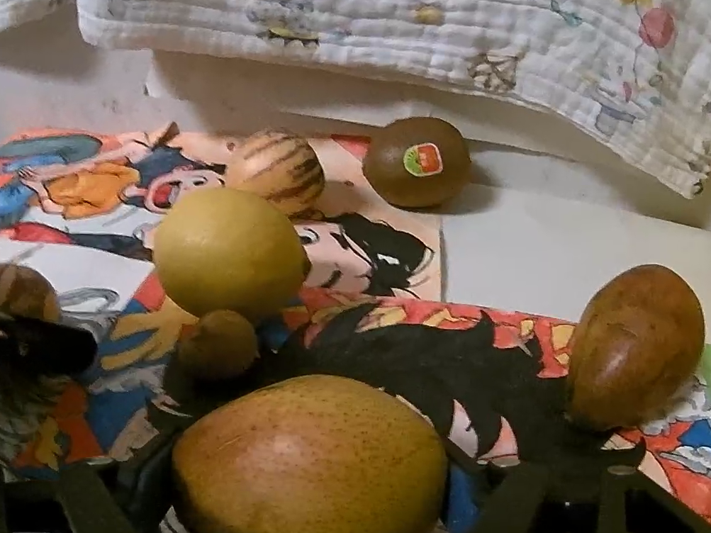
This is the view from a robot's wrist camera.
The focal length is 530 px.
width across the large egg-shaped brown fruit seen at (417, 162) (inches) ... 2.5
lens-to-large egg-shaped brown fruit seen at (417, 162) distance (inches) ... 11.2
